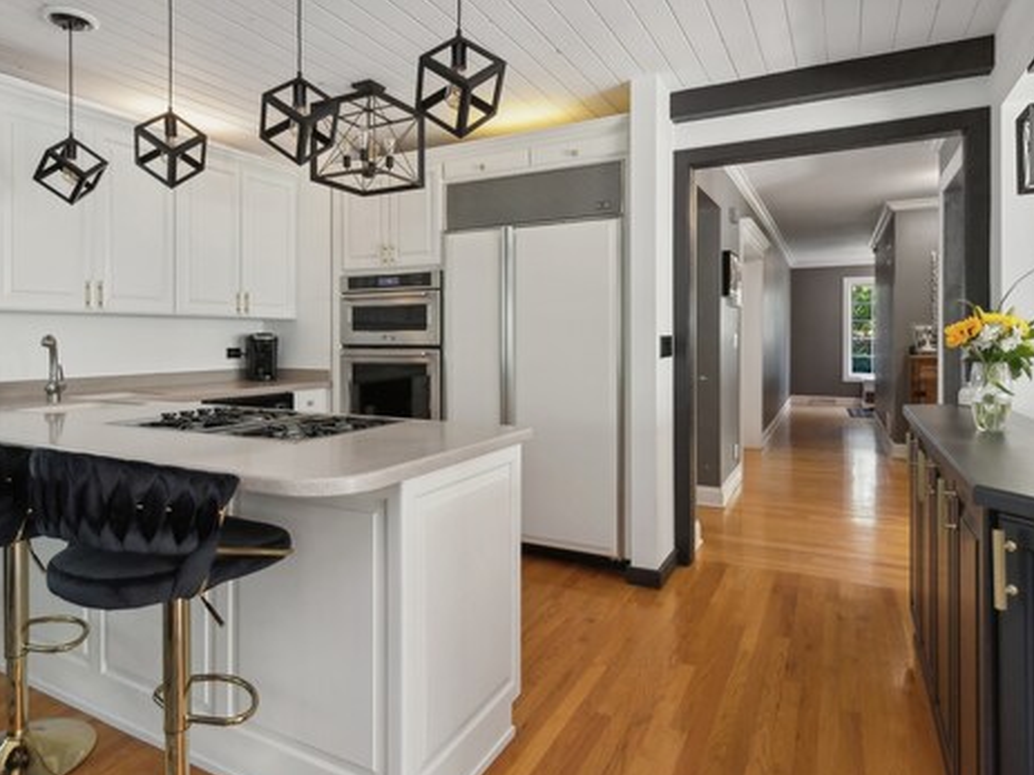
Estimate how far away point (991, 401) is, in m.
1.981
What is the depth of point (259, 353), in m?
4.441
